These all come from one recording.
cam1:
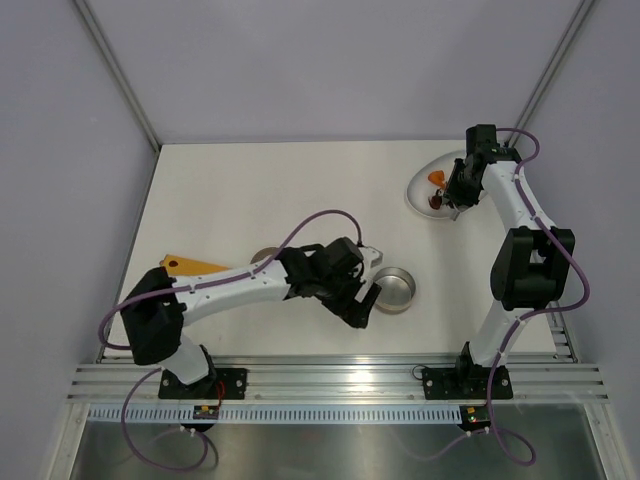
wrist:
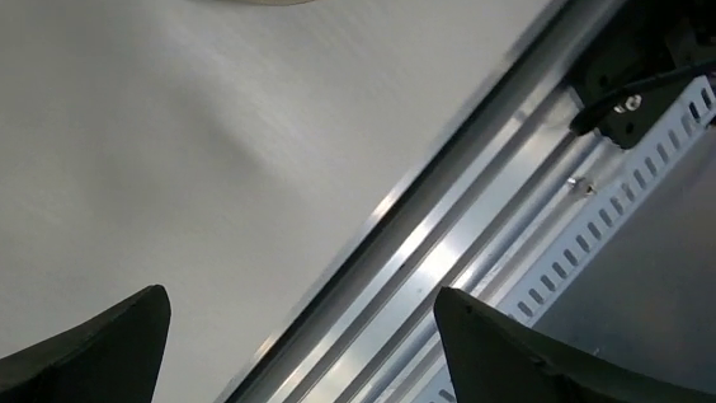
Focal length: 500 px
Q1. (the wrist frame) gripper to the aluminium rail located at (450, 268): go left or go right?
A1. Pretty sure it's right.

